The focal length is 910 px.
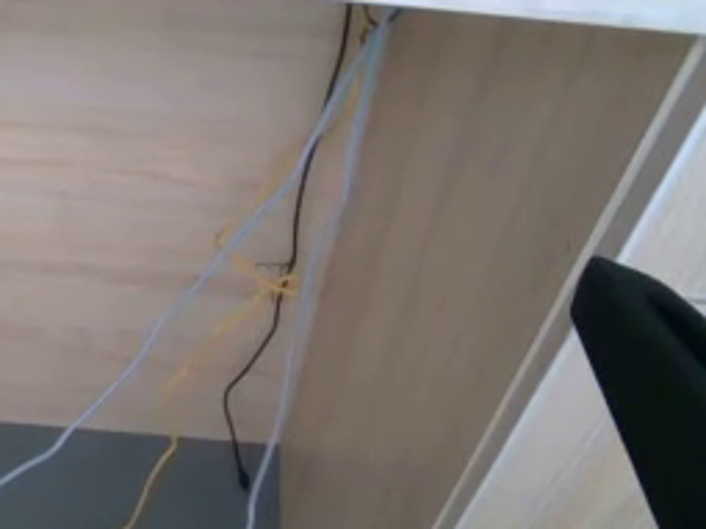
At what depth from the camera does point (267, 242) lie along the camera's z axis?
2.964 feet

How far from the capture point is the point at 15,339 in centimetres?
98.3

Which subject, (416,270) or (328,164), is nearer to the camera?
(416,270)

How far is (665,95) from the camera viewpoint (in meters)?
0.345

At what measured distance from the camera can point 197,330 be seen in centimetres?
98.4

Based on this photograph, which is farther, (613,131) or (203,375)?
(203,375)

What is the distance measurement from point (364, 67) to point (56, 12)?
0.850 ft

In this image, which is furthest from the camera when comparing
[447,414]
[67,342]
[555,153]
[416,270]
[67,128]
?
[67,342]

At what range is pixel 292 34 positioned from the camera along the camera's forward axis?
766mm

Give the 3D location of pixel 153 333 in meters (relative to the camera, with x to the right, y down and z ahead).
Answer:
(-0.222, 0.077, 0.989)

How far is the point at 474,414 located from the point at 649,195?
0.178 metres

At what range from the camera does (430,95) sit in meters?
0.627

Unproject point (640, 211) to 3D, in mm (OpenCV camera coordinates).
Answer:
(102, -18, 356)

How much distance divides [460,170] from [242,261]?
409 mm

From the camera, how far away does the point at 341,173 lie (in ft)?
2.719

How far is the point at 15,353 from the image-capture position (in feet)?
3.273

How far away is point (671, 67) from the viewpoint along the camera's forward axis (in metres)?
0.343

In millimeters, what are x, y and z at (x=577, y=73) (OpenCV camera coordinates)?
(93, -81, 416)

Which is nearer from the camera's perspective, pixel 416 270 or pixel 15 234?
pixel 416 270

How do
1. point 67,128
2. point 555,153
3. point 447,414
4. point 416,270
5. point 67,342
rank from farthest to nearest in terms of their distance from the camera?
point 67,342, point 67,128, point 416,270, point 447,414, point 555,153

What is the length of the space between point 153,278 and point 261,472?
299mm

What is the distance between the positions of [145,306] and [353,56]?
0.366 meters

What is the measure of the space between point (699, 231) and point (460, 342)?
189 millimetres
